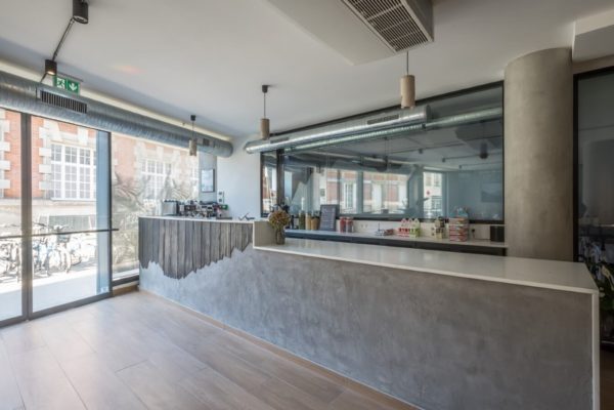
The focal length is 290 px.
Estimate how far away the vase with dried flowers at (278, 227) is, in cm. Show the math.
Opposite edges: (273, 210), (284, 243)
Real span ≈ 35.1 cm
Span in pixels = √((284 - 273)² + (243 - 210)²) = 35 px
Depth = focal length × real span / span in pixels = 290 × 35.1 / 35 = 290.8 cm
